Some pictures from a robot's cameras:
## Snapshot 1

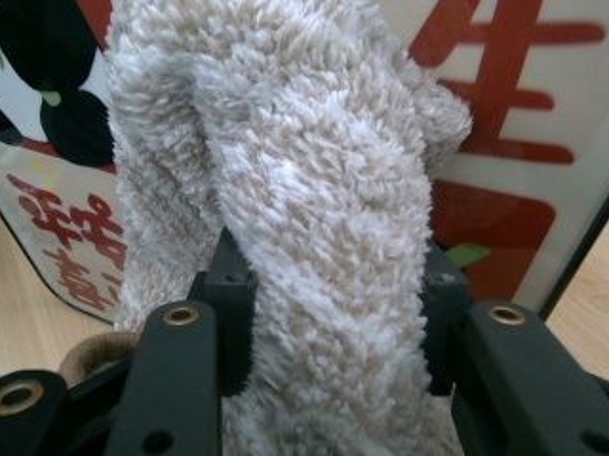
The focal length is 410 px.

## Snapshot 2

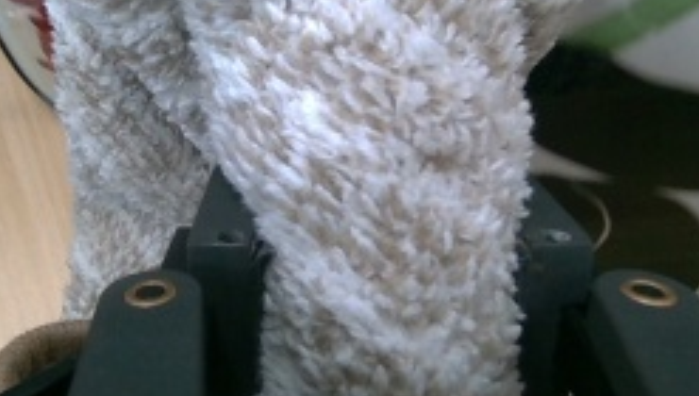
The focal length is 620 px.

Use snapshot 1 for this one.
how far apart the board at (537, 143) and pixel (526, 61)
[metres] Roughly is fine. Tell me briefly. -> Just about 0.02 meters.
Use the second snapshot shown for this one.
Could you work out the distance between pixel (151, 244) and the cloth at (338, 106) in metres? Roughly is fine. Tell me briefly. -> 0.07 meters or so.
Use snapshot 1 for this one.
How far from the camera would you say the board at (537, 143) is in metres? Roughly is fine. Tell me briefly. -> Estimated at 0.11 meters.
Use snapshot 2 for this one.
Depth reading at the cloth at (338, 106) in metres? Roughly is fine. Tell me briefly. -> The depth is 0.07 meters.
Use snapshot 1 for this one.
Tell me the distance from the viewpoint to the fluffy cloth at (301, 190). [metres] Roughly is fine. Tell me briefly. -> Roughly 0.08 meters from the viewpoint.
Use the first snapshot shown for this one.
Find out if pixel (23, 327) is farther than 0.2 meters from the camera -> yes
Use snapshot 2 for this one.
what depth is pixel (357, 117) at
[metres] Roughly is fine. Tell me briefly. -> The depth is 0.07 meters.
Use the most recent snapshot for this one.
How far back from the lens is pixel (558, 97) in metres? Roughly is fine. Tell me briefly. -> Around 0.13 meters.
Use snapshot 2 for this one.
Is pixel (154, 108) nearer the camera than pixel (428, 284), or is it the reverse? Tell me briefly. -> Pixel (428, 284) is the nearer one.
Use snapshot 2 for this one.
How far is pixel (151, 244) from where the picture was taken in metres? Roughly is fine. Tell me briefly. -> The camera is 0.13 meters from pixel (151, 244).
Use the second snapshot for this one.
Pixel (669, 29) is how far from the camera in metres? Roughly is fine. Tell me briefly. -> Its depth is about 0.11 meters.
